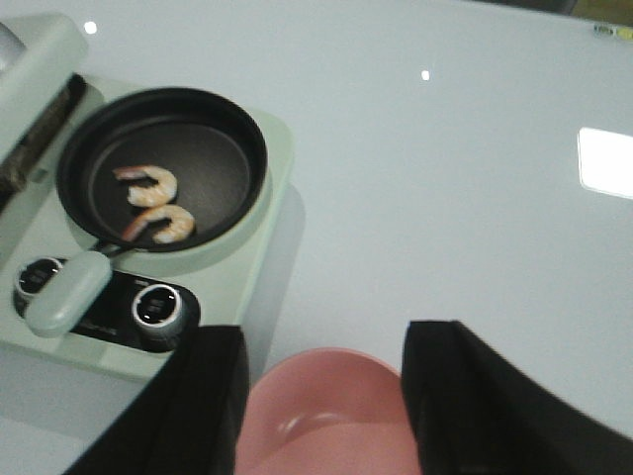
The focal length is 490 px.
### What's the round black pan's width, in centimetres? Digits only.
16.4

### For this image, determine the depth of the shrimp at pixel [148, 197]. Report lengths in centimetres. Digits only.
39.3

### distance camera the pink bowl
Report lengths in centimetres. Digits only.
35.3

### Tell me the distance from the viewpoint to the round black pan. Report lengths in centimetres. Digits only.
44.5

